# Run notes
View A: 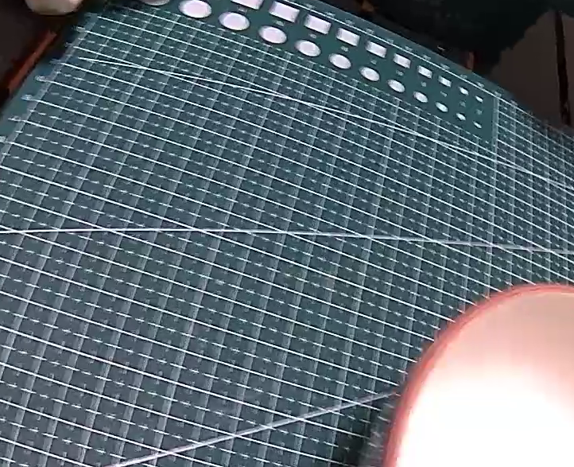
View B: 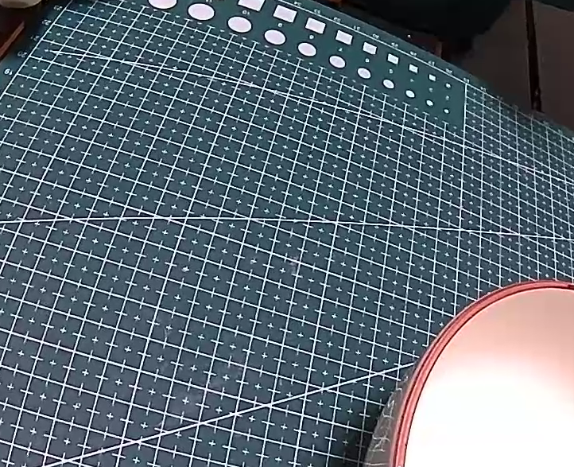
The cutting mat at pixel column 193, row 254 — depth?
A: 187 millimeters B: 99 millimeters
A
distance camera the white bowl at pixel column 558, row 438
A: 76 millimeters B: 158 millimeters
B
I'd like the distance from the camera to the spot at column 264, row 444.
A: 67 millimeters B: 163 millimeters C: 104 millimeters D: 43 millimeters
B
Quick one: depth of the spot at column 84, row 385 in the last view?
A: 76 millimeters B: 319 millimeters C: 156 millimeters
C
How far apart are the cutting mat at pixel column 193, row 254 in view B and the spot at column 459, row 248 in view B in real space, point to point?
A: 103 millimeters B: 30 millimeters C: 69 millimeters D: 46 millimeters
A
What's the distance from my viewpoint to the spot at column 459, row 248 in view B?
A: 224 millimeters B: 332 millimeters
A
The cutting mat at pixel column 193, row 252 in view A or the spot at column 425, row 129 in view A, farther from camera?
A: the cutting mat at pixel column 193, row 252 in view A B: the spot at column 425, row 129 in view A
B
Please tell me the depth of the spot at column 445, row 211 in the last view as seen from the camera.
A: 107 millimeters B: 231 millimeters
B
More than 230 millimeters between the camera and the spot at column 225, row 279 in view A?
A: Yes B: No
B
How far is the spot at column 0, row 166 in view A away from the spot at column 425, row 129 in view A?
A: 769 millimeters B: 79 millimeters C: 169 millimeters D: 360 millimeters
C
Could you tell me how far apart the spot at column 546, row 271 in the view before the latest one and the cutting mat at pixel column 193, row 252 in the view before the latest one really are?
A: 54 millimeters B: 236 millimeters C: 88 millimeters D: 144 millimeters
D
